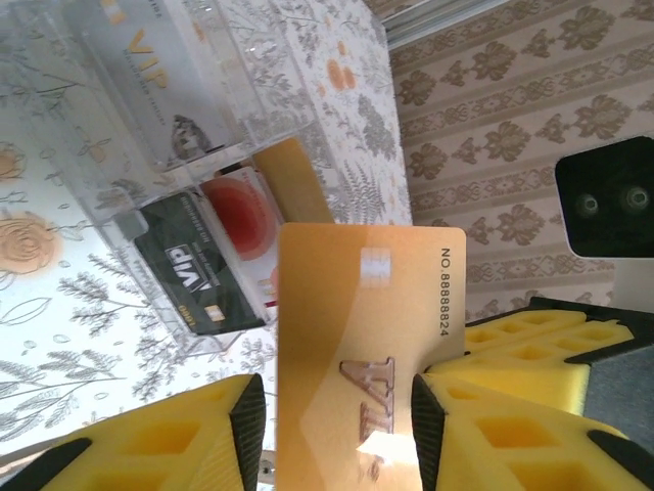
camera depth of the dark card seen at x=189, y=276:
230 mm.
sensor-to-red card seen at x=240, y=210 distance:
230 mm.
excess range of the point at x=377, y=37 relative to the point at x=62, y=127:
445 mm.
